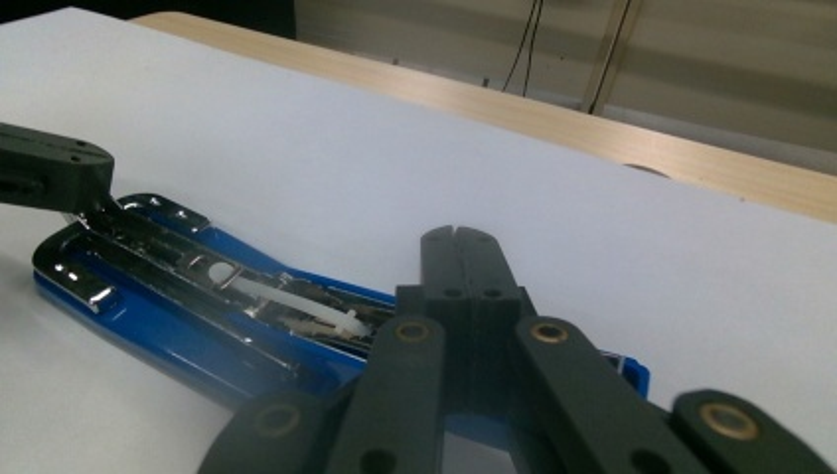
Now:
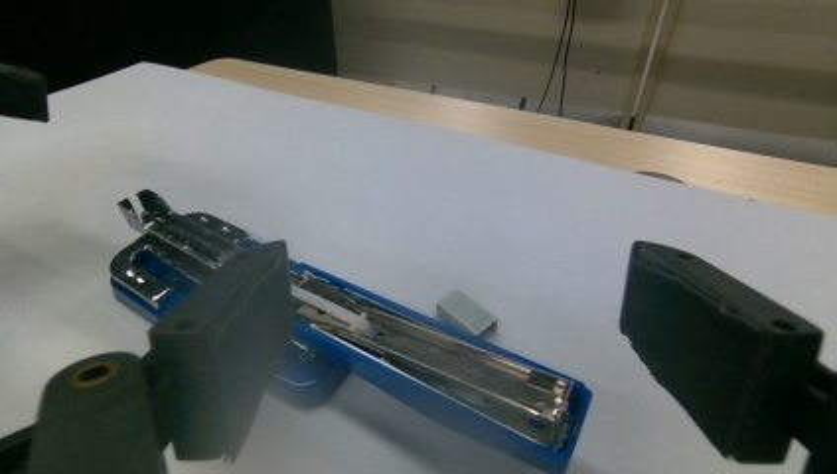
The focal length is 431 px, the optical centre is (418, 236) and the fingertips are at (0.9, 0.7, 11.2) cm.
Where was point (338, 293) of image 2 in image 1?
[322, 292]
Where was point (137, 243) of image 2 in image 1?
[65, 232]
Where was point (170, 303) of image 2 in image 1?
[113, 305]
